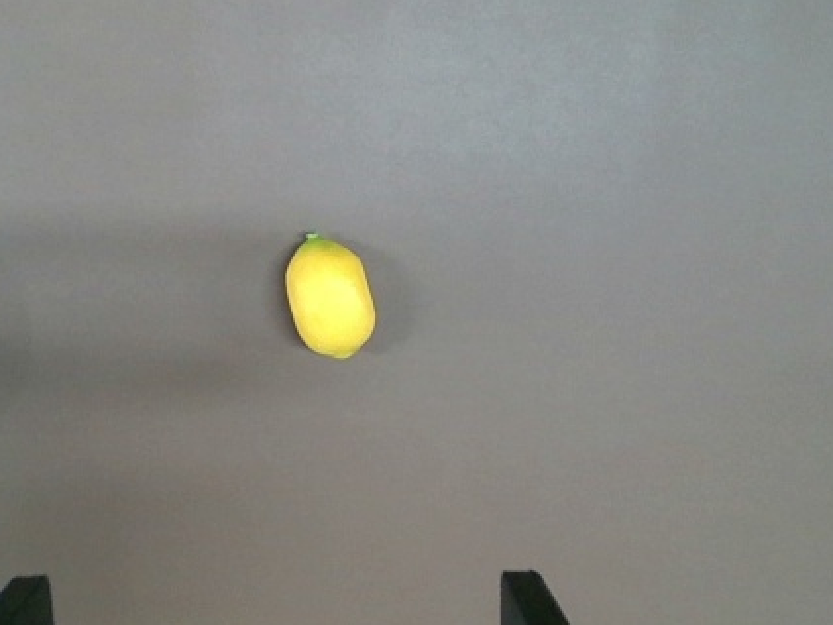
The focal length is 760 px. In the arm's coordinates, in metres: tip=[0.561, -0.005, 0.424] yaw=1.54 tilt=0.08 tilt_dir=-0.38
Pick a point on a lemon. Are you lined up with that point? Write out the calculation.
Lemon: at (327, 282)
Going straight down, the gripper lands at: (322, 289)
Error right in the picture ≈ 0.004 m
Error up in the picture ≈ 0.005 m
Picture right, in the arm's axes = (cos(yaw), sin(yaw)) = (cos(1.54), sin(1.54)) = (0.031, 1.000)
Picture up, in the arm's axes = (-sin(yaw), cos(yaw)) = (-1.000, 0.031)
Move = error right × picture right + error up × picture up = 0.004 × (0.031, 1.000) + 0.005 × (-1.000, 0.031) = (-0.005, 0.004) m
Goal = tip + move = (0.561, -0.005) + (-0.005, 0.004) = (0.556, -0.001) m
Length of the move = √((-0.005)² + 0.004²) = 0.006 m
Lined up (within 0.02 m)? 0.006 < 0.02, so yes
